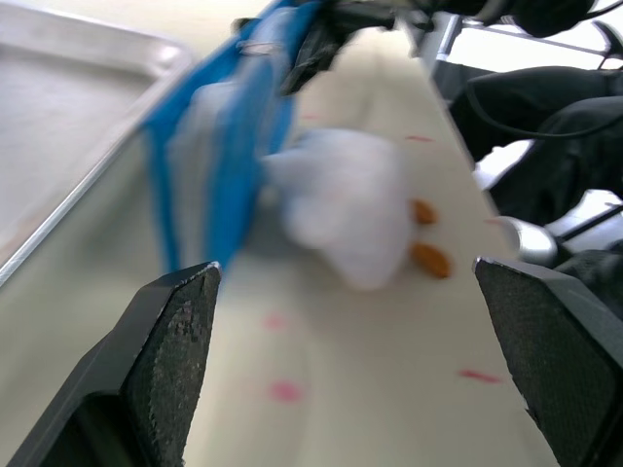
**Question:** Taking the cream table seen at column 342, row 389 as the reference, how far behind it is the metal tray seen at column 69, row 107 in depth? Answer in millimetres. Digits only.
**Answer:** 99

**Question:** Depth estimate for the blue surgical instrument pack seen at column 229, row 131, please. Answer in millimetres. Digits only.
**Answer:** 125

**Question:** How far back from the lens is pixel column 584, row 443? Answer in millimetres. Digits only.
**Answer:** 63

**Question:** What's the distance to the white plush toy seen at column 355, row 216 from the camera position? Answer in millimetres. Digits only.
**Answer:** 168

**Question:** Please give distance of the white plush toy seen at column 355, row 216 from the cream table seen at column 342, row 389. Answer in millimetres. Digits only.
**Answer:** 71

**Question:** Of pixel column 144, row 80 and pixel column 509, row 171, which sits deeper in the scene?
**Answer:** pixel column 509, row 171

**Question:** Report the depth value at pixel column 292, row 389. Answer in millimetres. Digits only.
**Answer:** 145

